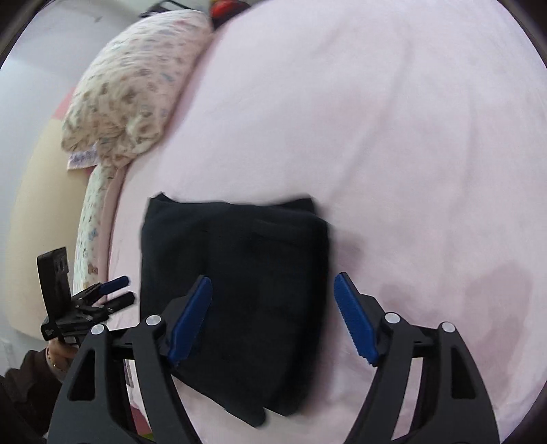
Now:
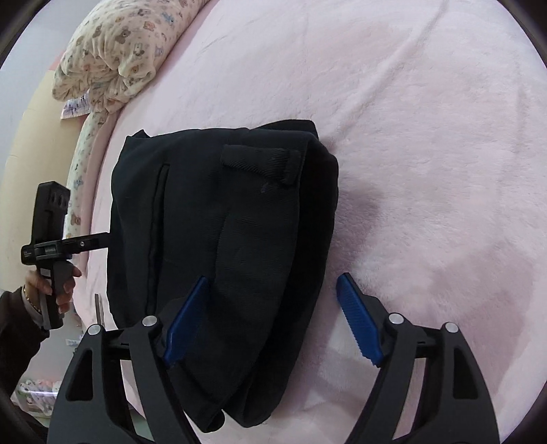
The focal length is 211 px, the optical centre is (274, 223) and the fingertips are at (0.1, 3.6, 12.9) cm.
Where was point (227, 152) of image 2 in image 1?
[256, 225]
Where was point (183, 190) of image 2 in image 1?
[222, 251]
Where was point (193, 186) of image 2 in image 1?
[231, 248]
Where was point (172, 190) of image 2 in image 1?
[212, 251]
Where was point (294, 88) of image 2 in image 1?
[293, 159]
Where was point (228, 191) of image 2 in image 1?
[259, 251]
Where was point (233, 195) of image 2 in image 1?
[263, 254]
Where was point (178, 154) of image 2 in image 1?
[214, 224]
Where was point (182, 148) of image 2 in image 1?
[216, 219]
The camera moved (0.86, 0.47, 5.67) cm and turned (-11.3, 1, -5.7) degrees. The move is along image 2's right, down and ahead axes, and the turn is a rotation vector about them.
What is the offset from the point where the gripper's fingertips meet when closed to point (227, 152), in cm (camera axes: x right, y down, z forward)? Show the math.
Match in image 1: (256, 225)
Lens distortion: too large to triangulate
Depth ~ 11.4 cm
Right of the camera ~ -2.7 cm
Down from the camera ~ -4.1 cm
Offset = (right, down, depth) - fingertips = (-2.7, -4.1, 11.4) - (0.1, 3.6, 12.9) = (-2.8, -7.7, -1.5) cm
Between the fingers? no
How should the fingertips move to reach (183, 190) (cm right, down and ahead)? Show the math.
Match in image 1: (222, 251)
Lens distortion: too large to triangulate
Depth ~ 13.3 cm
Right of the camera ~ -6.2 cm
Down from the camera ~ -2.3 cm
Offset = (right, down, depth) - fingertips = (-6.2, -2.3, 13.3) - (0.1, 3.6, 12.9) = (-6.3, -5.9, 0.4) cm
Between the fingers? no
